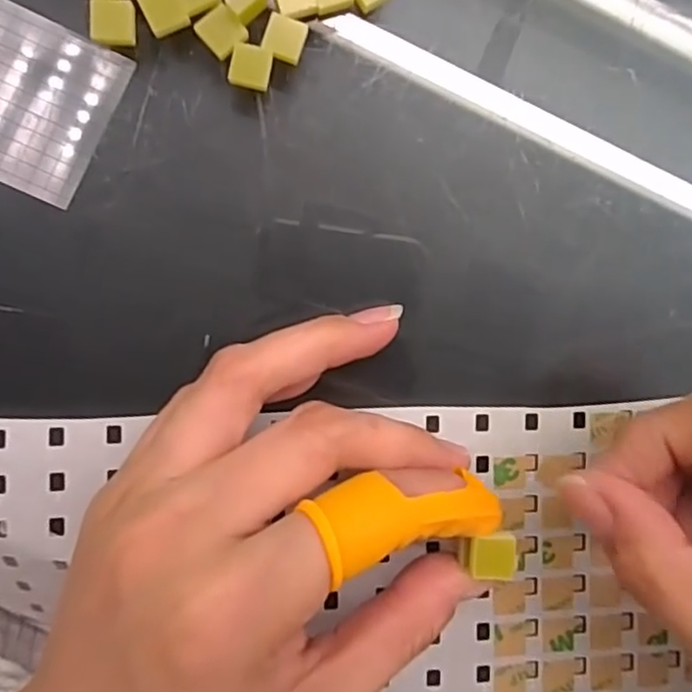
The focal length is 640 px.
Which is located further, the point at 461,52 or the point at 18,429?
the point at 461,52

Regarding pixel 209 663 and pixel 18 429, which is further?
pixel 18 429

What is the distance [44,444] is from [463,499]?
0.110 meters

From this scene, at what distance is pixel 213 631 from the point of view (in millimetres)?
128

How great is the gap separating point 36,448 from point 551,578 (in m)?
0.148

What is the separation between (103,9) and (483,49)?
2.859 ft

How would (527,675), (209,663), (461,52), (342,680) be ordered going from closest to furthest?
(209,663) < (342,680) < (527,675) < (461,52)

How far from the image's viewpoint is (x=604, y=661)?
19.7cm

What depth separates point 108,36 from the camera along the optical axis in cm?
16.0

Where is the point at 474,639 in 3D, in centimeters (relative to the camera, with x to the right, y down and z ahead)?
(3.7, 8.3, 19.3)

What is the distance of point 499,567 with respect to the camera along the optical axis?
0.164m

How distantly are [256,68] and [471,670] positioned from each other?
0.180 meters

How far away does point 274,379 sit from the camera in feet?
0.513

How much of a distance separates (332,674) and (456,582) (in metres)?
0.036

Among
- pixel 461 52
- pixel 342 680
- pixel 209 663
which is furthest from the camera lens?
pixel 461 52

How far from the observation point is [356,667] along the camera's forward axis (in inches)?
6.27

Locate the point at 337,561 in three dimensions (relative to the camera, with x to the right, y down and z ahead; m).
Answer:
(-0.002, 0.044, 0.138)

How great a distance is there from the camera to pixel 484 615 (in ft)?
0.631

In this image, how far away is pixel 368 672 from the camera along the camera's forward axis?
160 millimetres

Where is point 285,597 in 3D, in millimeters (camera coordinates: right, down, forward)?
(-12, 49, 134)

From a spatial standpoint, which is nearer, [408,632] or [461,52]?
[408,632]

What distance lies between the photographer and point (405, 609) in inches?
6.44

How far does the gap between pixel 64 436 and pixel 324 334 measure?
0.076 metres
